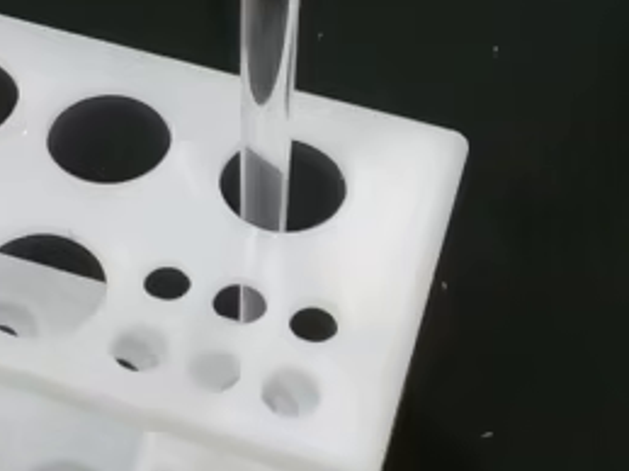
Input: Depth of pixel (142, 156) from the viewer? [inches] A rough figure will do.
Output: 14 in
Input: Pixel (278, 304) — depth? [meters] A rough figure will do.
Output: 0.24 m
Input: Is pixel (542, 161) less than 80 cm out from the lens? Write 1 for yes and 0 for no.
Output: 1
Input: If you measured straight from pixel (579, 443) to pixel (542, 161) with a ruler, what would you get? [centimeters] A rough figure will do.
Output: 8 cm
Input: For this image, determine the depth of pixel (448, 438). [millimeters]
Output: 327 mm
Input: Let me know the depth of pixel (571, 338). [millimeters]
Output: 345 mm
